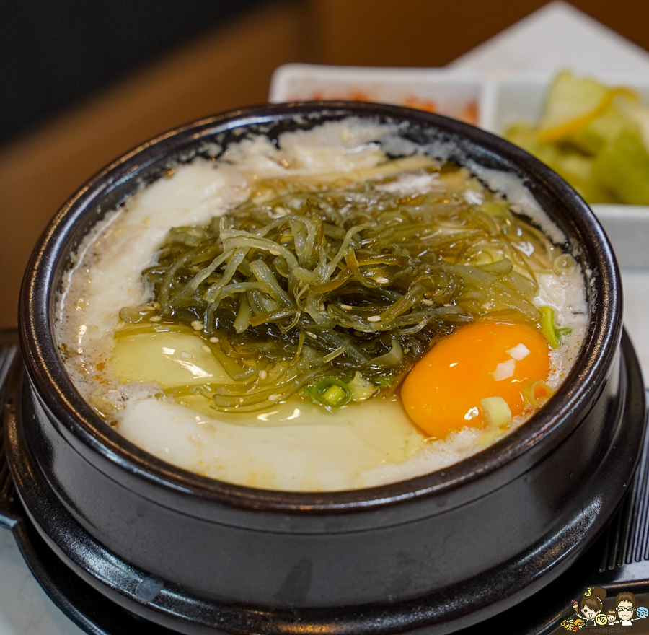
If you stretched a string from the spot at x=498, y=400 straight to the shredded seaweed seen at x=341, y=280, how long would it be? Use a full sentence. Measured point to point, the spot at x=498, y=400 and the shredded seaweed seen at x=341, y=280 are 5.3 cm apart.
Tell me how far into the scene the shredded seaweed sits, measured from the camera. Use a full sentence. From the lens, the shredded seaweed is about 30.4 cm away.
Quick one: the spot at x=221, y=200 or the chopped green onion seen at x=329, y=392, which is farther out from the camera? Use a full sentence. Of the chopped green onion seen at x=329, y=392 and the spot at x=221, y=200, the camera is farther from the spot at x=221, y=200.
